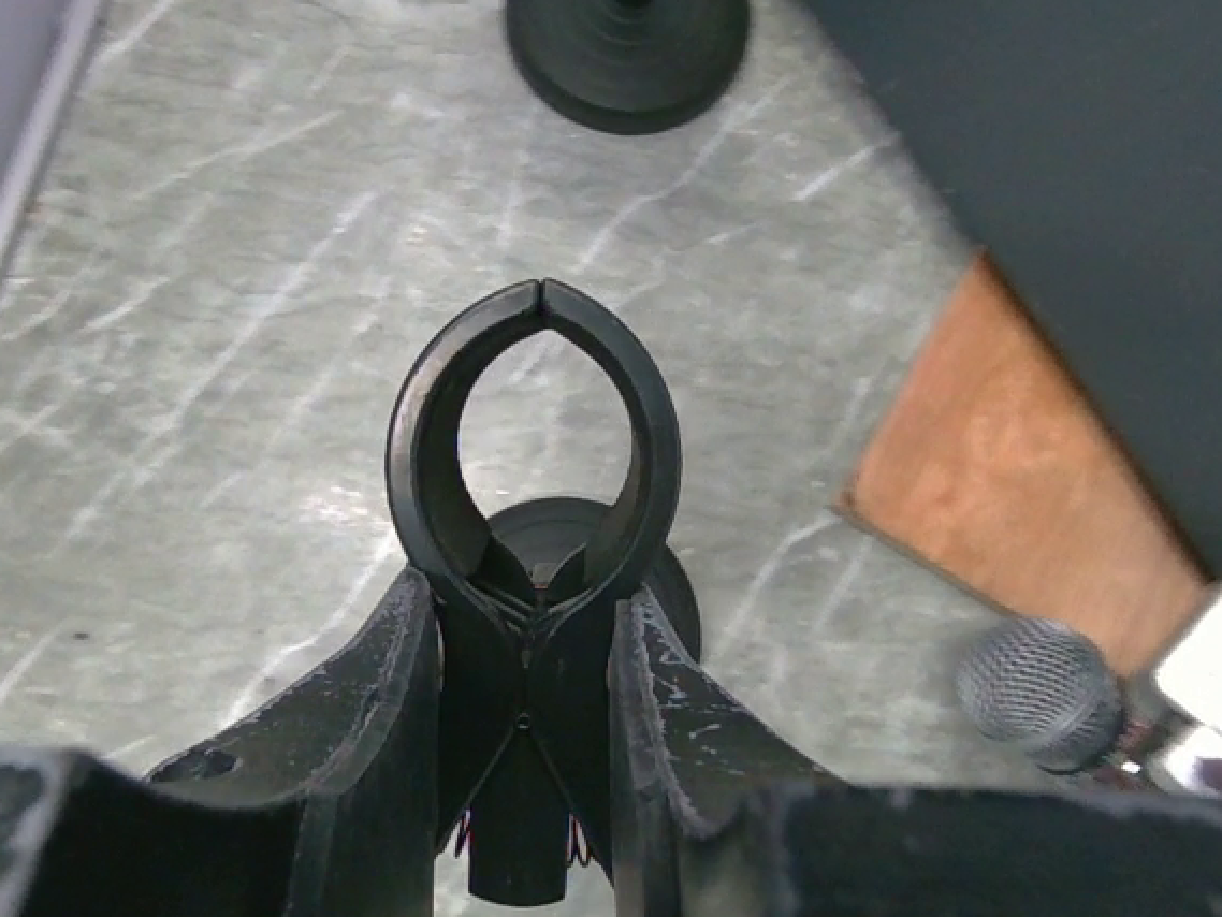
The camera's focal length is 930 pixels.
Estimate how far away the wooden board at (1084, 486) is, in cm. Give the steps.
Actual size ≈ 13.2 cm
Edge pixels: (907, 382), (1181, 543)
Size in the image = sqrt((1181 - 907)^2 + (543 - 382)^2) = 318 px
Depth = focal length * actual size / size in the image = 930 * 13.2 / 318 = 38.6 cm
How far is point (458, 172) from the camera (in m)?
0.40
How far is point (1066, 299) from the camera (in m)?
0.36
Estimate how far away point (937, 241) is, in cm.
40.7
